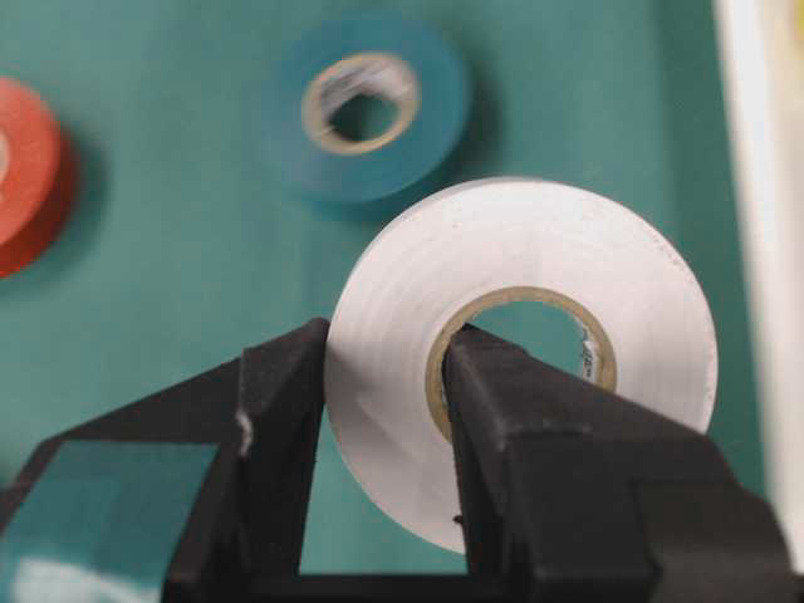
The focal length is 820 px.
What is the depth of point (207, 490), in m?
0.08
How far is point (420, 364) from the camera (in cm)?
15.2
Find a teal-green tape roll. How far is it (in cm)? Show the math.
Pixel: (392, 57)
Opposite edges: (266, 114), (466, 114)
Size in the image = 466 - 266 = 200 px
Real size ≈ 6.8 cm
Depth = focal length · real size / size in the image = 820 · 6.8 / 200 = 27.9 cm
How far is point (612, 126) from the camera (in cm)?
28.2
